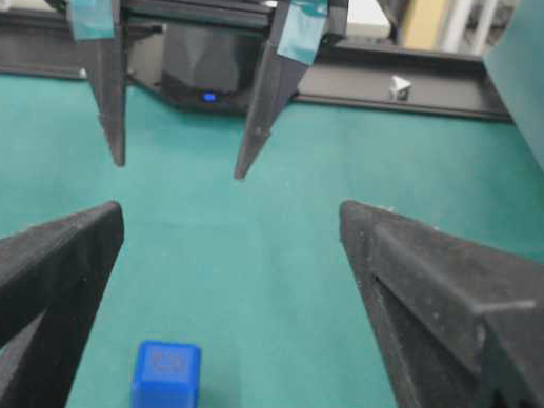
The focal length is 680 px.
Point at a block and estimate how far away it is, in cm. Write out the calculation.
Pixel: (167, 379)
Opposite edges: (133, 378), (199, 381)
Size in pixels = sqrt((199 - 133)^2 + (381 - 378)^2) = 66 px
True size: about 3.9 cm
Depth = focal length * true size / size in pixels = 680 * 3.9 / 66 = 40.2 cm
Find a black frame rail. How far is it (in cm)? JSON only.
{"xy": [415, 97], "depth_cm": 81.9}
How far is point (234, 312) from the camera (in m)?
0.513
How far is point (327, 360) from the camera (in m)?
0.491
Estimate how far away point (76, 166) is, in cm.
63.0
